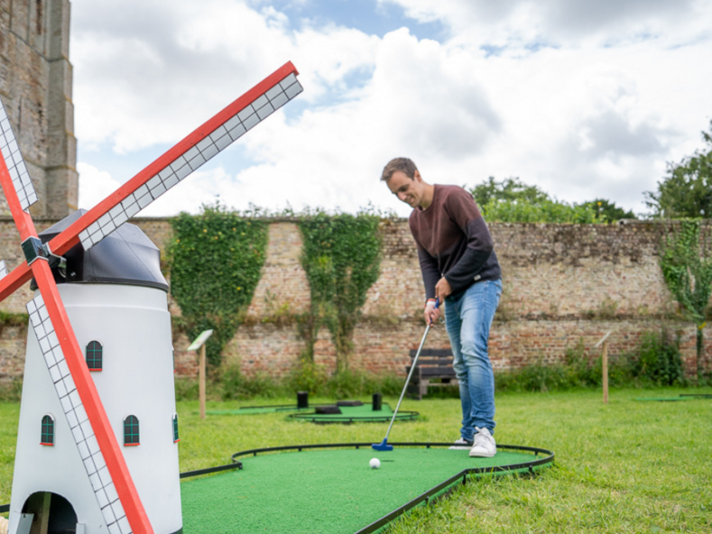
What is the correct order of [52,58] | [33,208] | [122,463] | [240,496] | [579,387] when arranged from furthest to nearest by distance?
[52,58] → [33,208] → [579,387] → [240,496] → [122,463]

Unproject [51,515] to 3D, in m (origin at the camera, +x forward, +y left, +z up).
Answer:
(2.28, 1.13, -0.92)

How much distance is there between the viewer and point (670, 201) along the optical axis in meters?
30.1

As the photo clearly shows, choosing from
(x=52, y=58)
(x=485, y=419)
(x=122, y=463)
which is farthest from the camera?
(x=52, y=58)

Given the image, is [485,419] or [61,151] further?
[61,151]

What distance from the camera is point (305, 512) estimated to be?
2838mm

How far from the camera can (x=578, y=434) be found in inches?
221

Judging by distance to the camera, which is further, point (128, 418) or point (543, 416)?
point (543, 416)

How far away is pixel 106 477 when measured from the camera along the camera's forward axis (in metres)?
2.05

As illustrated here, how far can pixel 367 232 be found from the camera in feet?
42.0

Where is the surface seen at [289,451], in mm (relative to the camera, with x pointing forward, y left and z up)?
(4978, 544, -1502)

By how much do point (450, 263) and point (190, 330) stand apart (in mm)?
8610

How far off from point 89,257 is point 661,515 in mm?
2686

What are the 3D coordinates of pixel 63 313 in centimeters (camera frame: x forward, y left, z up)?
(221, 106, -17)

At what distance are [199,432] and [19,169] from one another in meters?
4.39

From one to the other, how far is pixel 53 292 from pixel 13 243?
11.8m

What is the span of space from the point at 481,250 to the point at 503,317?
865cm

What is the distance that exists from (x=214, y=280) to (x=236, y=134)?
33.9 feet

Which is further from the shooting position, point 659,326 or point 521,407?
point 659,326

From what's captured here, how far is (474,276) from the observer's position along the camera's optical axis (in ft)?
15.0

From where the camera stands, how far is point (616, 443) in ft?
16.3

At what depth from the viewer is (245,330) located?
40.8ft

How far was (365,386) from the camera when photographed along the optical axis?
12082mm
